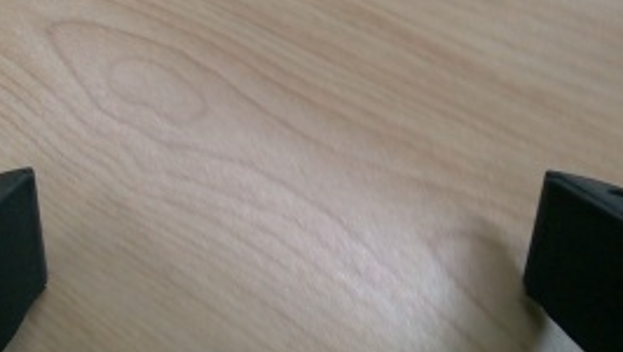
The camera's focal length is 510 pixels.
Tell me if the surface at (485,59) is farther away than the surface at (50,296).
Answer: Yep.
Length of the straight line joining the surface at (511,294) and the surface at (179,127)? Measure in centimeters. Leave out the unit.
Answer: 7.3
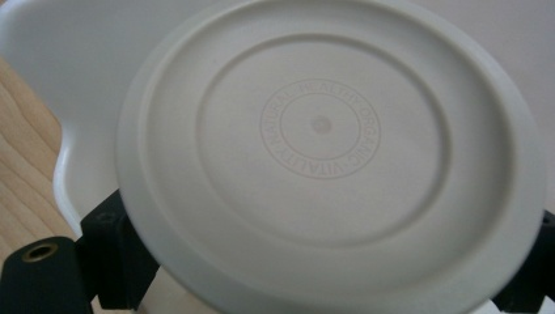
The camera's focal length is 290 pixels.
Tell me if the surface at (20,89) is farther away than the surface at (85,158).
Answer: Yep.
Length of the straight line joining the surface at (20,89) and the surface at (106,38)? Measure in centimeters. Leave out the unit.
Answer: 13.5
